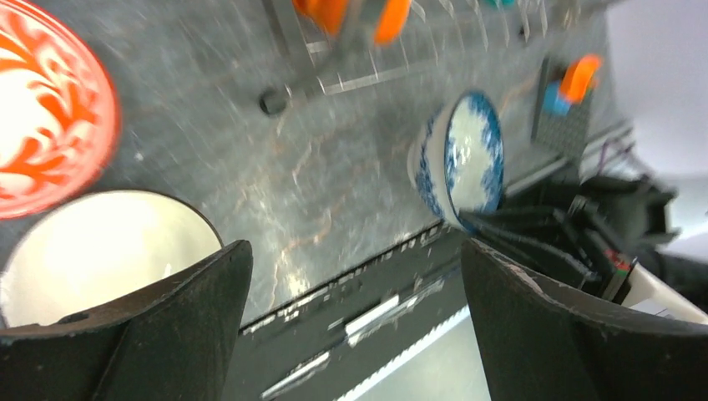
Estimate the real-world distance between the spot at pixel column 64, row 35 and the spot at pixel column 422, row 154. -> About 23.0 centimetres.
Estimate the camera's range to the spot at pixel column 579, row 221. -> About 28.5 centimetres.
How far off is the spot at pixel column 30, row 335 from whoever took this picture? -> About 5.1 centimetres.
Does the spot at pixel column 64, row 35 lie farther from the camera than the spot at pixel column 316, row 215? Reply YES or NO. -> NO.
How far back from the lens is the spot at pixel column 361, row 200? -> About 36.8 centimetres.
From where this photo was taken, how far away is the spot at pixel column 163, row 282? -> About 9.7 centimetres.
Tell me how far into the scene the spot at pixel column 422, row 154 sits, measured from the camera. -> About 28.0 centimetres.
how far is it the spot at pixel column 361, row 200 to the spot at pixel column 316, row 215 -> About 5.2 centimetres.
